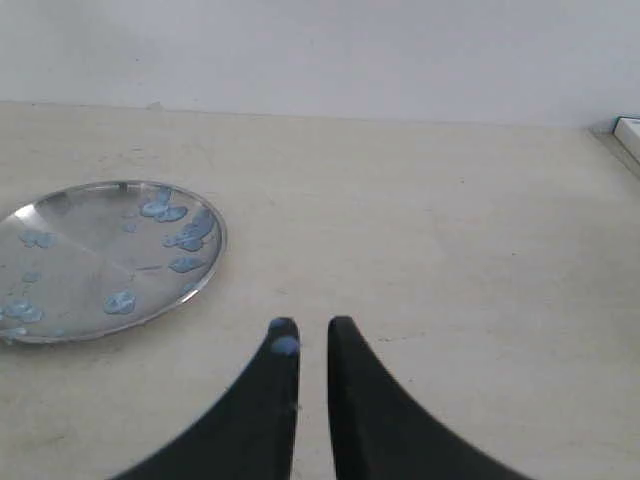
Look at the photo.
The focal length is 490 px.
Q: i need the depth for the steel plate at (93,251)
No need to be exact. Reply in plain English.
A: I'd say 393 mm.
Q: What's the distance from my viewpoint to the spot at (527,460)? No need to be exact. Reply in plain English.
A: The spot at (527,460) sits about 267 mm away.
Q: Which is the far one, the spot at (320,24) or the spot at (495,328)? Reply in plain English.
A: Probably the spot at (320,24).
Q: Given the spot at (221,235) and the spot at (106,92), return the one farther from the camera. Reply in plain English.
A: Probably the spot at (106,92).
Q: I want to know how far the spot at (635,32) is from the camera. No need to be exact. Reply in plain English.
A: About 588 mm.
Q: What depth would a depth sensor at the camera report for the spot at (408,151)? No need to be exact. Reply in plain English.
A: It's 585 mm away.
